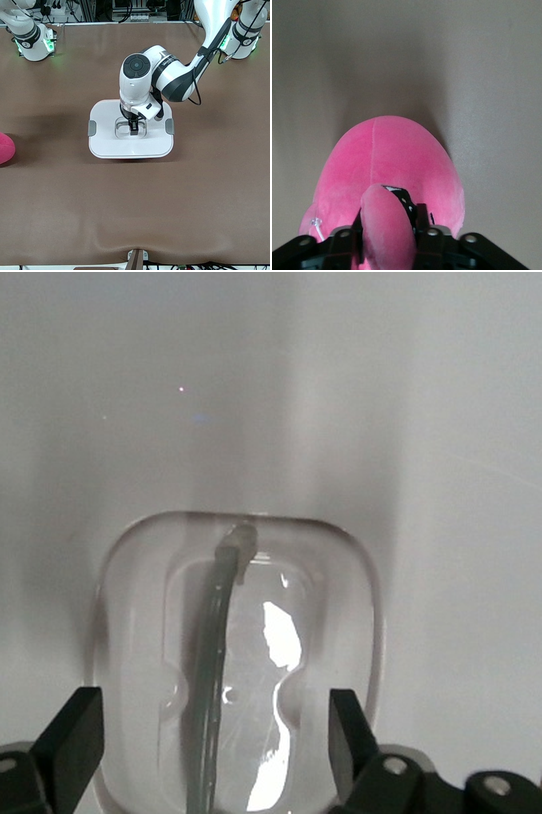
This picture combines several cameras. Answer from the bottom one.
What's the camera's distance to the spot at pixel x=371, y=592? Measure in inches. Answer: The depth is 7.5 inches.
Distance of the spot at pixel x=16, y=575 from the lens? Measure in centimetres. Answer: Somewhere near 17.9 centimetres.
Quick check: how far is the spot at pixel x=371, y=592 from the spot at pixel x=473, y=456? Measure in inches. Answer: About 2.3 inches.
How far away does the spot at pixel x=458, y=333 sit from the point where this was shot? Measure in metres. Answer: Maybe 0.168 metres.
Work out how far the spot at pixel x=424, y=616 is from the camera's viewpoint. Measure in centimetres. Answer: I'd estimate 19.3 centimetres.
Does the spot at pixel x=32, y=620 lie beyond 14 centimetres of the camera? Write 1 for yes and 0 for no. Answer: 1
